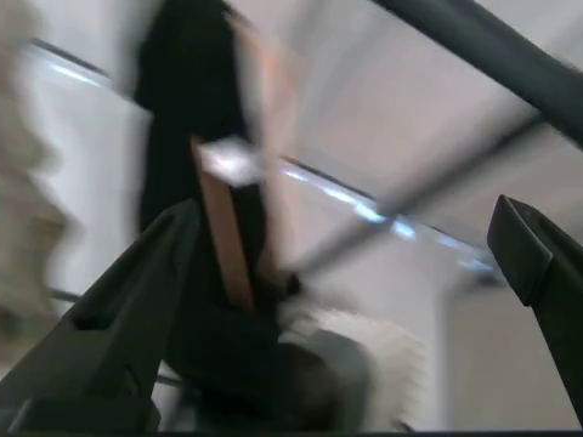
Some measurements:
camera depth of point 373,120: 1.307 m
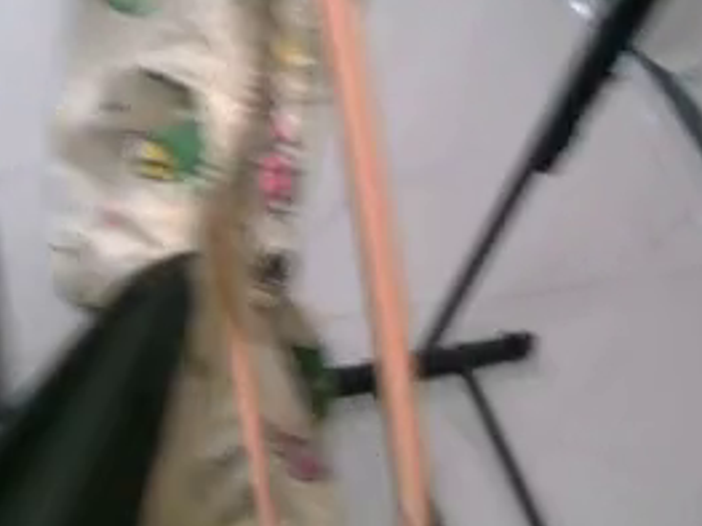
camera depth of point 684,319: 1.477 m
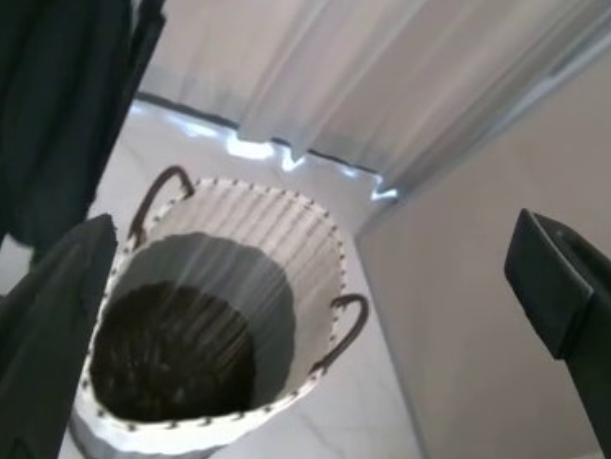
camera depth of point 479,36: 1.615 m
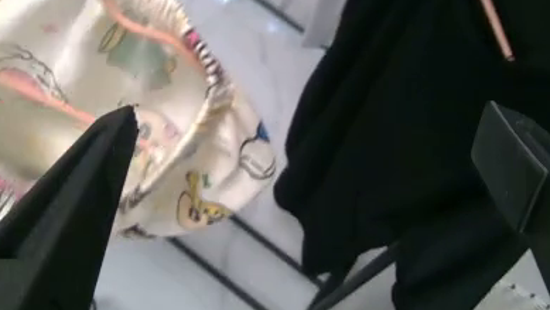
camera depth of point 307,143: 0.732 m
